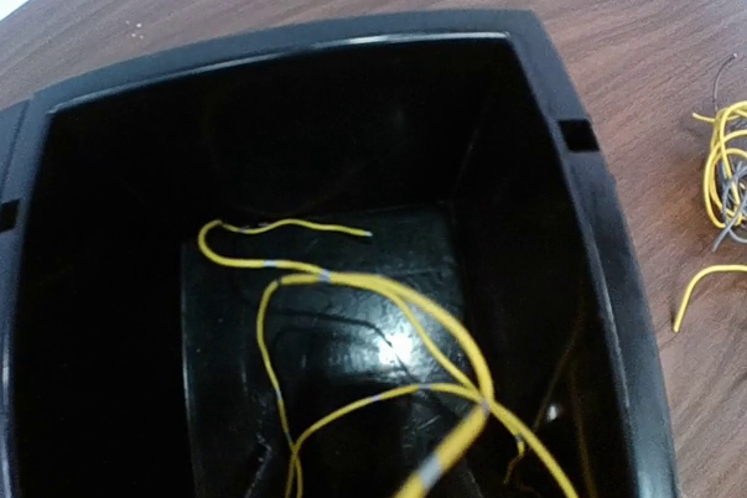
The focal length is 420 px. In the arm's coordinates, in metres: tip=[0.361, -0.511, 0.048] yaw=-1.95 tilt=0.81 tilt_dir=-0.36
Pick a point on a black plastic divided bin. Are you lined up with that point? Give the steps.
Black plastic divided bin: pixel (115, 406)
Where the gripper would land if lowered straight down: (367, 451)
Gap right in the picture ~ -0.061 m
Gap up in the picture ~ 0.009 m
Picture right, in the arm's axes = (cos(yaw), sin(yaw)) = (cos(-1.95), sin(-1.95)) = (-0.370, -0.929)
Picture up, in the arm's axes = (-sin(yaw), cos(yaw)) = (0.929, -0.370)
Move = gap right * picture right + gap up * picture up = -0.061 * (-0.370, -0.929) + 0.009 * (0.929, -0.370) = (0.031, 0.053) m
Target = tip + move = (0.361, -0.511) + (0.031, 0.053) = (0.392, -0.458) m
Distance to move = sqrt(0.031**2 + 0.053**2) = 0.061 m
Lined up (within 0.02 m)? 0.061 >= 0.02, so no
